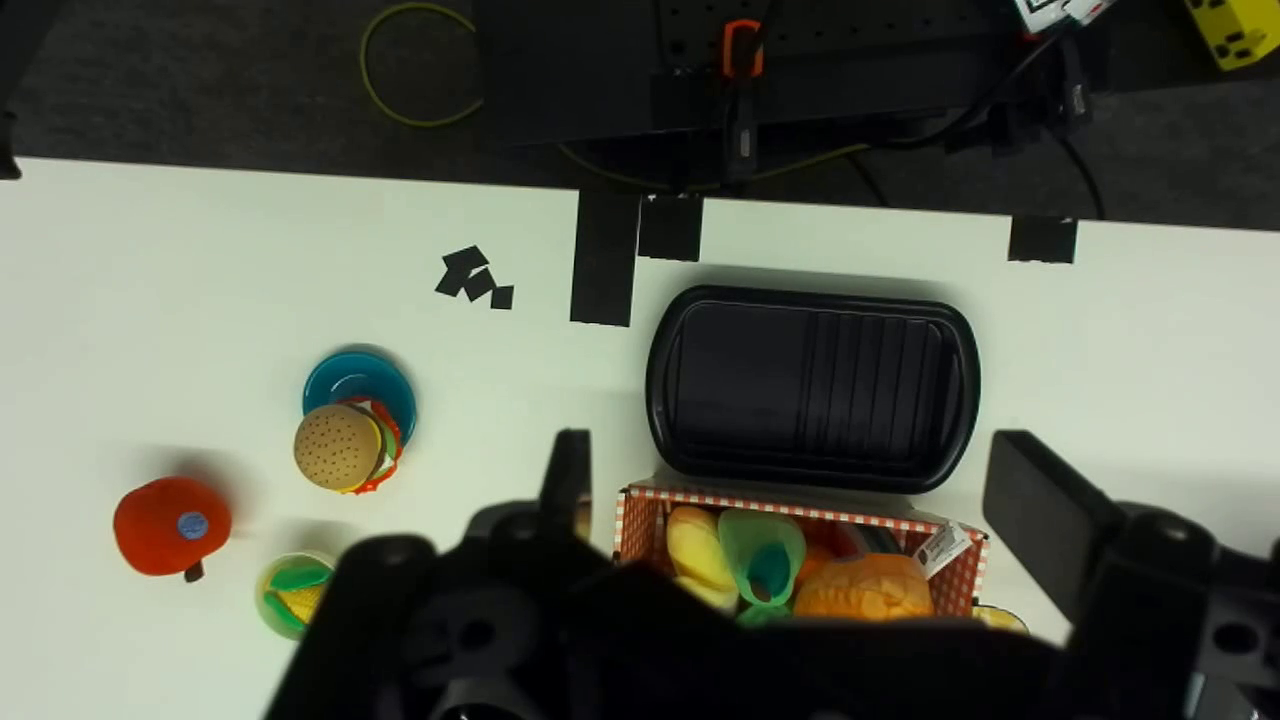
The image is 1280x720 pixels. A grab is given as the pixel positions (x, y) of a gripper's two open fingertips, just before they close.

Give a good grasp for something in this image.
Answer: [[808, 373], [816, 281]]

